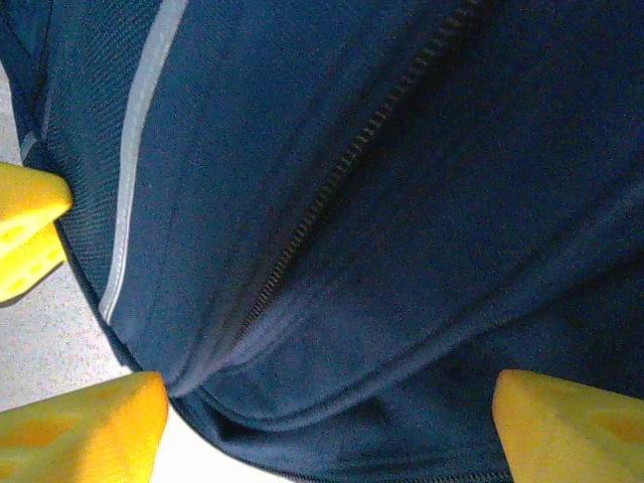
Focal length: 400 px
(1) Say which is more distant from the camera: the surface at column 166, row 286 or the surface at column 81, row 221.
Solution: The surface at column 81, row 221.
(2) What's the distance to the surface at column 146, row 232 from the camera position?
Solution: 5.3 inches.
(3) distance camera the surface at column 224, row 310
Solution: 5.0 inches.
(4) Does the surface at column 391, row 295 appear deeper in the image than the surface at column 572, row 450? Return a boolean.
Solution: True
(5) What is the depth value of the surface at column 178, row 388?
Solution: 6.1 inches.
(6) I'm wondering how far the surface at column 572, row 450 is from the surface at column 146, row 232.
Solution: 5.1 inches.
